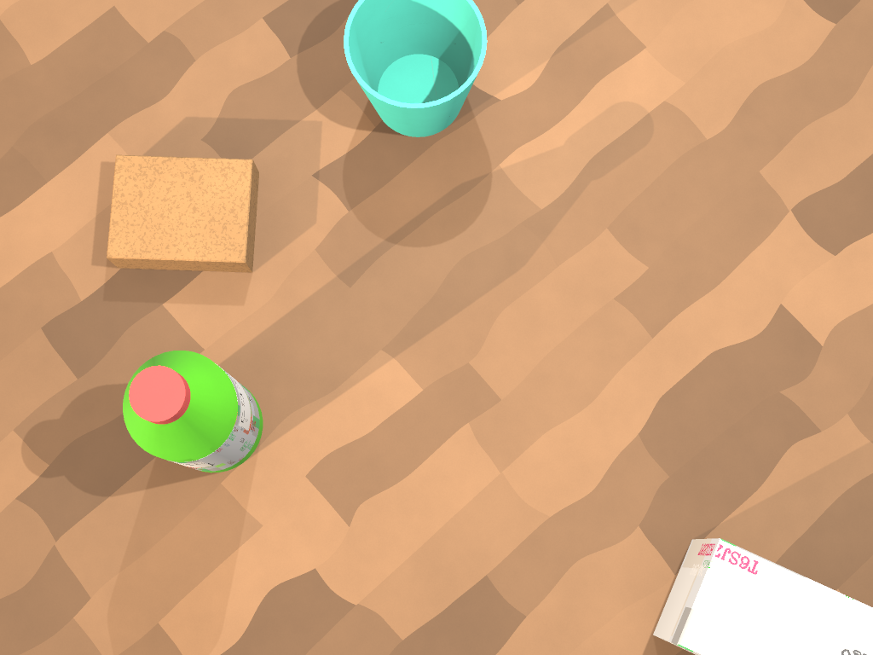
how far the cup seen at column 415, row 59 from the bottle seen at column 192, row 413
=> The estimated distance from the bottle seen at column 192, row 413 to the cup seen at column 415, row 59 is 0.318 metres.
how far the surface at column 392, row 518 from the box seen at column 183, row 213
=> The estimated distance from the box seen at column 183, row 213 to the surface at column 392, row 518 is 0.243 metres.
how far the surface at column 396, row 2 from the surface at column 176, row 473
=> The estimated distance from the surface at column 176, row 473 to the surface at column 396, row 2 is 0.340 metres.
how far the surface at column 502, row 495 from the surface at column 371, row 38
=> The estimated distance from the surface at column 371, row 38 to the surface at column 502, row 495 is 0.313 metres.
